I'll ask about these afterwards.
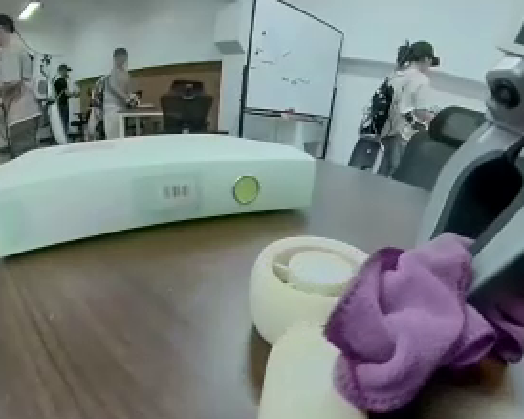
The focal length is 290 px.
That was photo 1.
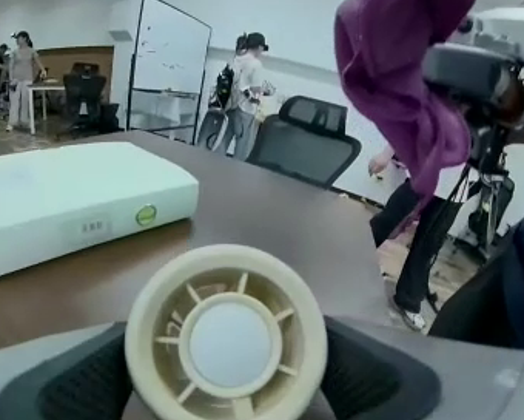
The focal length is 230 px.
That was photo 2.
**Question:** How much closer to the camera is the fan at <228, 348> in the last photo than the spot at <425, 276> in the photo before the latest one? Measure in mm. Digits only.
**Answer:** 49

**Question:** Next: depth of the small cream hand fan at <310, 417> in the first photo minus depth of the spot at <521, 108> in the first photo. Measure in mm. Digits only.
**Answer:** -44

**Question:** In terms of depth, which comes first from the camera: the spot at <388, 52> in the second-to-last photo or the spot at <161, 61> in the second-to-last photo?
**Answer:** spot at <388, 52> in the second-to-last photo

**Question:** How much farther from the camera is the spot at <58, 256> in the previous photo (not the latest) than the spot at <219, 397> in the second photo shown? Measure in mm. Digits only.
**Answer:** 164

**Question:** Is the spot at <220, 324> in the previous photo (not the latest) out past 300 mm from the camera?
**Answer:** No.

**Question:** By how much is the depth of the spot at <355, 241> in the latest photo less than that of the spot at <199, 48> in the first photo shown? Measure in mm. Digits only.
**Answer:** 3500

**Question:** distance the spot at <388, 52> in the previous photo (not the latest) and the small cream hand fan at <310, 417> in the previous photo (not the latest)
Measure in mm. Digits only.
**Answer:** 3357

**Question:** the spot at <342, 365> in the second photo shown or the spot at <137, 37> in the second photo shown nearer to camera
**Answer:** spot at <342, 365> in the second photo shown

